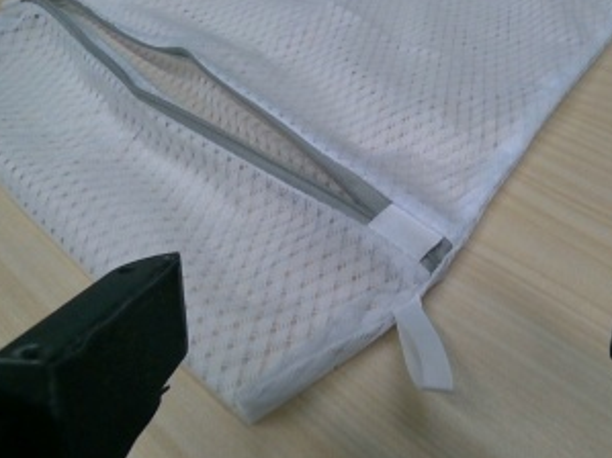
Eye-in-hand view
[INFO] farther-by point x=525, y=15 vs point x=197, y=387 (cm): 11.1
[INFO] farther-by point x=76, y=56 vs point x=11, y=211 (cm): 6.4
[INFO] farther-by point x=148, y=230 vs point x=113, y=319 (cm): 11.1
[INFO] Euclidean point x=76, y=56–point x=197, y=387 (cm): 20.5
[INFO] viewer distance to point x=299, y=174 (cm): 19.3
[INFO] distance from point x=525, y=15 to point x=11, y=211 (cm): 28.5
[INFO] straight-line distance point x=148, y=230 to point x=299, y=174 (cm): 6.5
